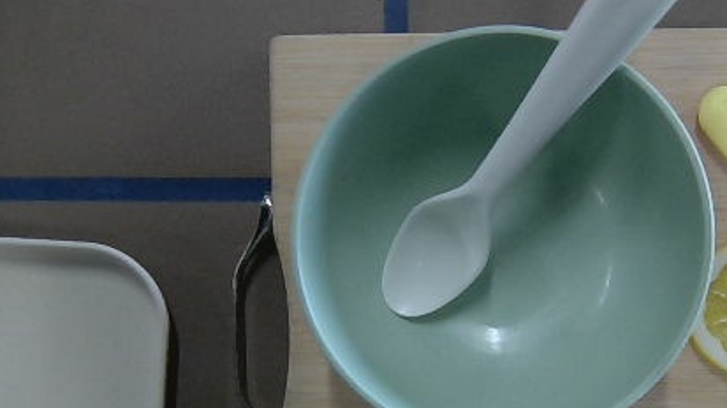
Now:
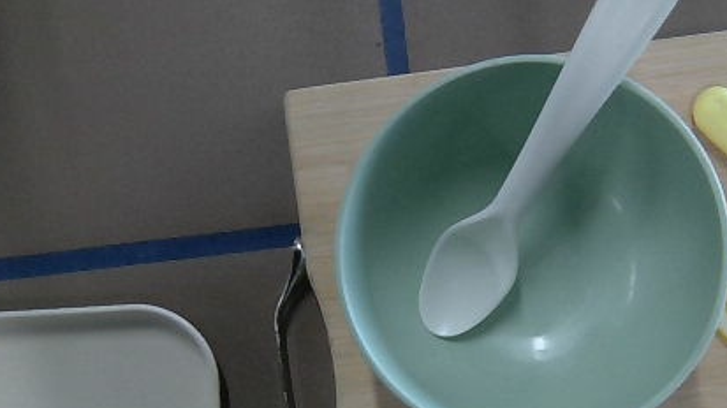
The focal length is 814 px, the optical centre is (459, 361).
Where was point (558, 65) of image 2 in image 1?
[554, 41]
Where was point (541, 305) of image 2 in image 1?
[510, 295]
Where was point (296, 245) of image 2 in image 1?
[265, 201]
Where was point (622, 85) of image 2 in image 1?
[619, 70]
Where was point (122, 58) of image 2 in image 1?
out of view
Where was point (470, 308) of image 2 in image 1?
[434, 290]
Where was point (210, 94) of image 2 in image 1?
[193, 29]
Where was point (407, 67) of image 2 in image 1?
[406, 26]
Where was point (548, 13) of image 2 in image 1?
out of view
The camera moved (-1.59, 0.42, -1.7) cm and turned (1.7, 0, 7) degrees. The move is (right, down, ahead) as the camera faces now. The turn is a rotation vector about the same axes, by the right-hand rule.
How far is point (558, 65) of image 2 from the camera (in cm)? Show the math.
In image 1: (554, 41)
Lens distortion: small
Without the rotation = (554, 41) rotated by (-1.7, 0, -7) degrees = (515, 59)
Parallax in x = 515 - 558 = -43 px
Pixels from centre = 515 - 459 = 56 px
Depth = (focal length · move right - pixels from centre · move ahead) / parallax = (814 · (-1.59) - 56 · (-1.7)) / (-43) = (-1294.26 - (-95.2)) / (-43) = -1199.06 / (-43) = 27.9 cm
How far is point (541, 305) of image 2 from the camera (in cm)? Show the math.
In image 1: (510, 295)
Lens distortion: small
Without the rotation = (510, 295) rotated by (-1.7, 0, -7) degrees = (503, 313)
Parallax in x = 503 - 541 = -38 px
Pixels from centre = 503 - 459 = 44 px
Depth = (focal length · move right - pixels from centre · move ahead) / parallax = (814 · (-1.59) - 44 · (-1.7)) / (-38) = (-1294.26 - (-74.8)) / (-38) = -1219.46 / (-38) = 32.1 cm
